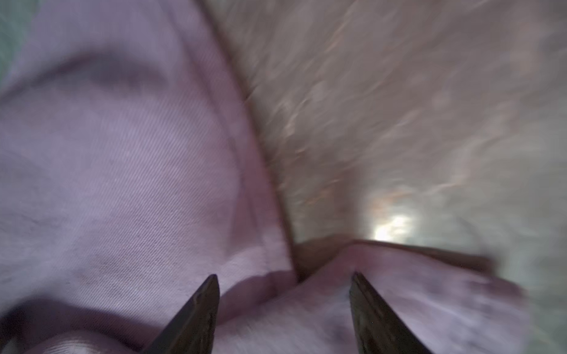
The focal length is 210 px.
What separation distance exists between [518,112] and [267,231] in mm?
114

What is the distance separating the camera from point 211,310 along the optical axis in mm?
90

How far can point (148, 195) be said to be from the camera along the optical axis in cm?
10.4

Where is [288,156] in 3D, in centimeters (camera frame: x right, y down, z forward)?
(0.3, -0.9, 9.7)

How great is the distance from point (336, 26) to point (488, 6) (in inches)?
2.14

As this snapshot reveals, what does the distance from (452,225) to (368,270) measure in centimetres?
4.1

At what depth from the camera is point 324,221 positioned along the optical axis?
101 millimetres

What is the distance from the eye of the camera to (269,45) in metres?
0.09

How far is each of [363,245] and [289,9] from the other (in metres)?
0.10

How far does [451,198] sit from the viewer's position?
9.0 cm

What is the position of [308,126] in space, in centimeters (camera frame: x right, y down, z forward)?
(1.1, -2.2, 9.3)

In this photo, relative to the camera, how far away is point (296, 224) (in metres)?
0.10

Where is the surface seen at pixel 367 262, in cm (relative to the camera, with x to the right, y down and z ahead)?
(3.9, 3.7, 9.7)

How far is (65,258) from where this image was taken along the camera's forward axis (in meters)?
0.12

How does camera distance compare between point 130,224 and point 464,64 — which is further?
point 130,224

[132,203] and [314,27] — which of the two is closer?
[314,27]

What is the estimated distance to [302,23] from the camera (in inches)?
3.34

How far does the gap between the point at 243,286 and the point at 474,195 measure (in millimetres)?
118

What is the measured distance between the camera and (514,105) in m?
0.08

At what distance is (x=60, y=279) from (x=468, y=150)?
0.22 m

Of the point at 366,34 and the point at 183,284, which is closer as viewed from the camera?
the point at 366,34
